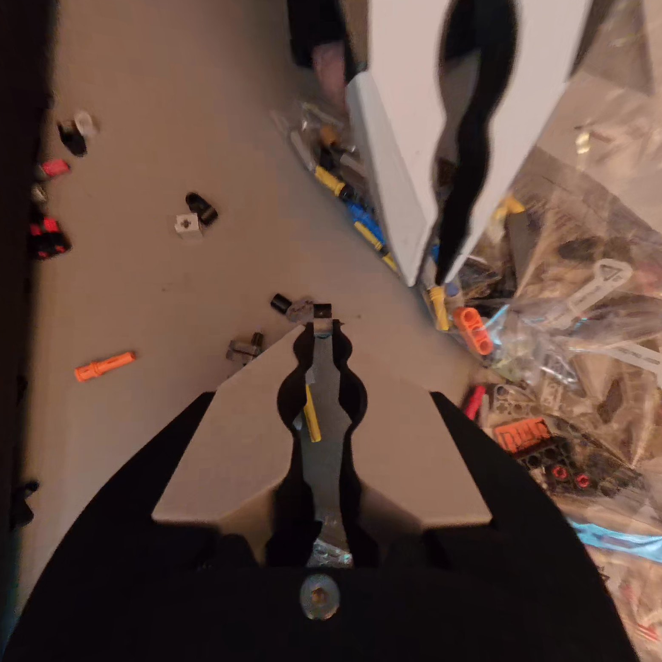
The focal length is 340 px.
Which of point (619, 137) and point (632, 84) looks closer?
point (619, 137)

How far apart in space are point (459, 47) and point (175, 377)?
0.556ft

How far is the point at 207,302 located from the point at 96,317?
0.174 ft

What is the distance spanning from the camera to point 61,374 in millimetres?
156

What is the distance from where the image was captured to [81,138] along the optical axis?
0.583 ft

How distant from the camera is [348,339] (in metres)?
0.119

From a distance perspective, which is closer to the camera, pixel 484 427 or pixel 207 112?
pixel 484 427

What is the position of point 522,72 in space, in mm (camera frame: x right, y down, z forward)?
(53, -71, 104)

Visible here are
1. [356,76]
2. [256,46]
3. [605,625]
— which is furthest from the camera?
[256,46]

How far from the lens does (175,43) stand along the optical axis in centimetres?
19.6

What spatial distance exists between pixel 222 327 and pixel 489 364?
127 millimetres

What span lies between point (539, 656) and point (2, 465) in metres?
0.190

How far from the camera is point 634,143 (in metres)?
0.165

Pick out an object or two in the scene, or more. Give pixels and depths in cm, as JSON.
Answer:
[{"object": "light grey cube", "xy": [189, 224], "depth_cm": 17.3}, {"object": "orange pin", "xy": [105, 366], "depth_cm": 15.4}, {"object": "orange beam", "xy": [474, 331], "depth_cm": 15.2}]

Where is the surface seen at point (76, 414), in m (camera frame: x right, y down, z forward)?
(-0.118, 0.040, 0.153)

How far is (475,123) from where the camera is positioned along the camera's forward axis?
0.366 ft

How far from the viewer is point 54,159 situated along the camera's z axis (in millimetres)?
177

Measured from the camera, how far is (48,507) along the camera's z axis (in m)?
0.143
